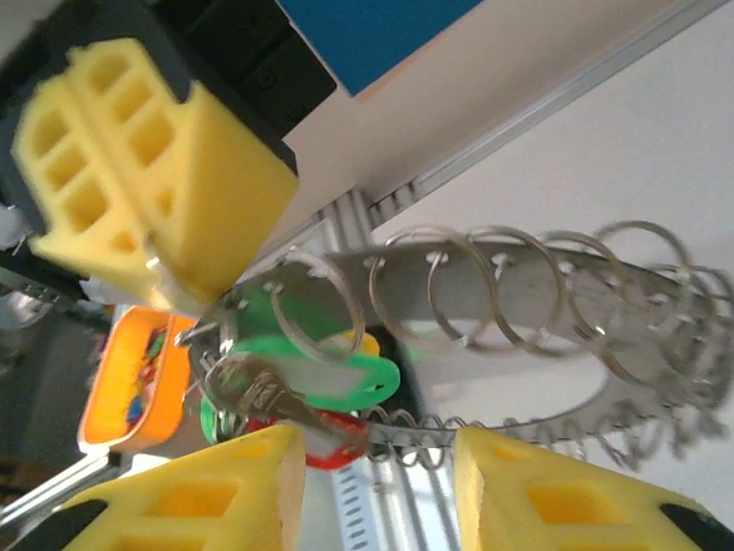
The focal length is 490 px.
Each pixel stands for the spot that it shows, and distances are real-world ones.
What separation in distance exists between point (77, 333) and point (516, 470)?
3.43m

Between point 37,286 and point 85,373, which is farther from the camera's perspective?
point 85,373

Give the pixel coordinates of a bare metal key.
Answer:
[261, 392]

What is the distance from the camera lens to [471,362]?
0.51 metres

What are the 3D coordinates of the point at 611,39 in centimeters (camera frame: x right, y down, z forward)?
(34.5, -33.2, 68.2)

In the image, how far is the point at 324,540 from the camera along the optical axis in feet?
1.66

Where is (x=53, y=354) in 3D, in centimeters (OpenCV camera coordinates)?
(-194.1, 48.9, 305.1)

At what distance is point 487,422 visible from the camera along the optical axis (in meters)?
0.47

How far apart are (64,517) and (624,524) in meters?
0.07

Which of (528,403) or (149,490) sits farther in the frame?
(528,403)

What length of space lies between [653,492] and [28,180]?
13.2 cm

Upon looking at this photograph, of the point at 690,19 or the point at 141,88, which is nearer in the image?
the point at 141,88

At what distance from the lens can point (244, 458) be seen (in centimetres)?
7.7

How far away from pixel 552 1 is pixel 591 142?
20.6 cm

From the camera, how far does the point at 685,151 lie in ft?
1.63

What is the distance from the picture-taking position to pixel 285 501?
0.08 meters

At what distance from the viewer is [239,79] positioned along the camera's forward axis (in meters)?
0.15

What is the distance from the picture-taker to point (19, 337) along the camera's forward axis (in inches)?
134.47
